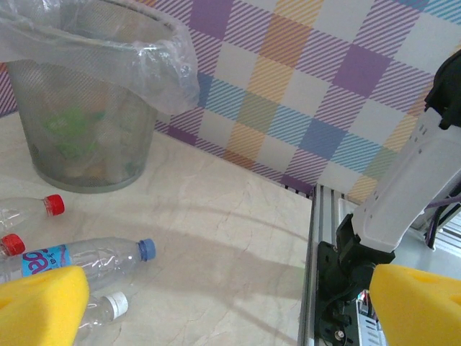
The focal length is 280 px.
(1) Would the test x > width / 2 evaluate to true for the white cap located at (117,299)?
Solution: No.
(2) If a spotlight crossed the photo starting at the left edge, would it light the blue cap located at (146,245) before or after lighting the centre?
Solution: Before.
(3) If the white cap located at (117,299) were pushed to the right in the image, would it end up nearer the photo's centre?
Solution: Yes.
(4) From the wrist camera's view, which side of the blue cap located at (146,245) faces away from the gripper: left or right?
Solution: Left.
